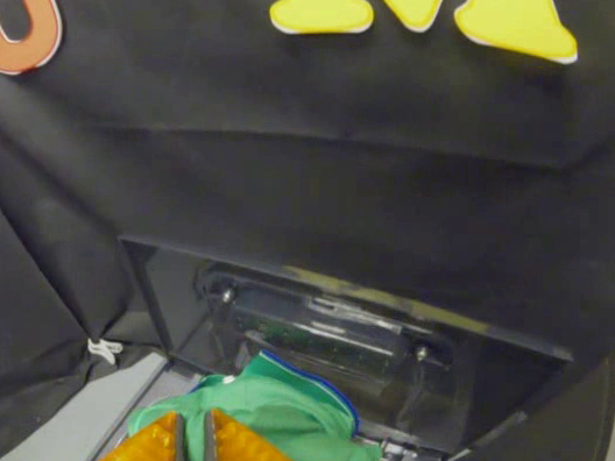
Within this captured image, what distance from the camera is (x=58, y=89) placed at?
1.787ft

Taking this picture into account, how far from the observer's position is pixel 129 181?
0.687 meters

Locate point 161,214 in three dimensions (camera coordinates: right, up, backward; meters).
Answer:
(-0.301, 0.041, -0.740)

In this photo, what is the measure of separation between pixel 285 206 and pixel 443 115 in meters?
0.316

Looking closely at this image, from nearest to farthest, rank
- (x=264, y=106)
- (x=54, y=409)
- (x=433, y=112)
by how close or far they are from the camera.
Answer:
(x=433, y=112) → (x=264, y=106) → (x=54, y=409)

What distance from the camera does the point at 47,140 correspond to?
2.111 ft

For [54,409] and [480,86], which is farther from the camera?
[54,409]

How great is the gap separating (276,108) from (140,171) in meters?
0.329

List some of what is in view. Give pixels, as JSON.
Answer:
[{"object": "washing machine", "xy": [73, 451]}, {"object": "green garment", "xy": [306, 420]}]

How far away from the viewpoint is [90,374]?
1.052 meters

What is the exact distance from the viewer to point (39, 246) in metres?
0.860

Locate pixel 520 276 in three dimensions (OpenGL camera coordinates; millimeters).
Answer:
(383, -75, -573)

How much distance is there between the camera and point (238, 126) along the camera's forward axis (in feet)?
1.748

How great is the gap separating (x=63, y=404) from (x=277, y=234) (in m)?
1.019

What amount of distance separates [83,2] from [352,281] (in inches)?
29.01

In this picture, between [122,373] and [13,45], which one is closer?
[13,45]

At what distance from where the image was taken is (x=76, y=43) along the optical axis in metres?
0.465

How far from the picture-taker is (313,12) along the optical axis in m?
0.368
